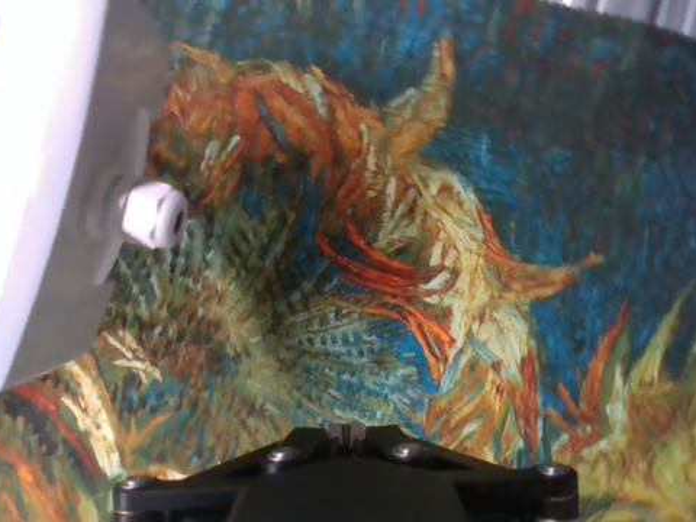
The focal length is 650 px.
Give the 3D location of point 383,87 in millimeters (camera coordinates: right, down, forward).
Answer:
(23, -113, 427)

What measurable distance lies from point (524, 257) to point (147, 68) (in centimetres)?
25.7

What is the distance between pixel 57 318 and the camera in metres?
0.276

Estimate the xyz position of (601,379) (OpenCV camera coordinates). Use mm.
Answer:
(165, 77, 427)

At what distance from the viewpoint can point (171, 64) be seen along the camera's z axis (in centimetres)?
42.8

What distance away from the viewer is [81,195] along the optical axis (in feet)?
0.848

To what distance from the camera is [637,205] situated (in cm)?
42.4

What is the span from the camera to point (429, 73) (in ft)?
1.397

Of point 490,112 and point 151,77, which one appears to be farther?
point 490,112

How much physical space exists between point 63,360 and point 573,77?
34.4 centimetres

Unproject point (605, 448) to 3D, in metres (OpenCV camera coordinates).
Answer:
(0.168, 0.122, 0.428)

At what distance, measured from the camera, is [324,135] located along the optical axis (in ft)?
1.403

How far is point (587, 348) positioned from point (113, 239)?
0.300 m

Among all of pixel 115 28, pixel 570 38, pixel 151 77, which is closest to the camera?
pixel 115 28

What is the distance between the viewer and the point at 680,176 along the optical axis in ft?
1.391

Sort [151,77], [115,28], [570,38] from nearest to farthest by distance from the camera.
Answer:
1. [115,28]
2. [151,77]
3. [570,38]

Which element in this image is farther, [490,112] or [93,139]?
[490,112]

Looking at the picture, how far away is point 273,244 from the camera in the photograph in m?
0.428

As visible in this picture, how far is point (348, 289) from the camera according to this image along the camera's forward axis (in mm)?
428

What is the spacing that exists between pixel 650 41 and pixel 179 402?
38.6 centimetres

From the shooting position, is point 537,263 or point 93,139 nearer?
point 93,139

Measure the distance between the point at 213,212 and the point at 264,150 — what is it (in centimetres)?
5.2

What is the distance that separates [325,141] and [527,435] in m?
0.233
